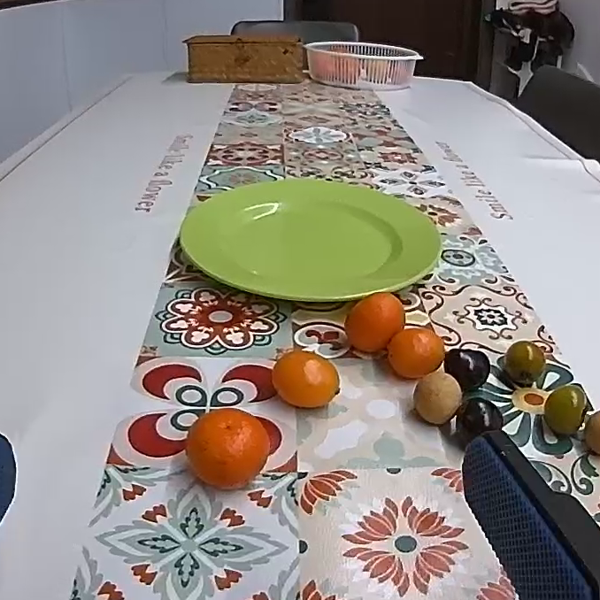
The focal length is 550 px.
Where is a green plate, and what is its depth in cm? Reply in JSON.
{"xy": [301, 239], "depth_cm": 46.9}
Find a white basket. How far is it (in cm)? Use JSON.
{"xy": [335, 63], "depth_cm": 107.5}
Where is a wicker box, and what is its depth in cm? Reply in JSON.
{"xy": [212, 59], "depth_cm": 111.9}
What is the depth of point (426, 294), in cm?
40.0
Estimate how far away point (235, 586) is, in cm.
20.6
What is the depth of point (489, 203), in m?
0.55
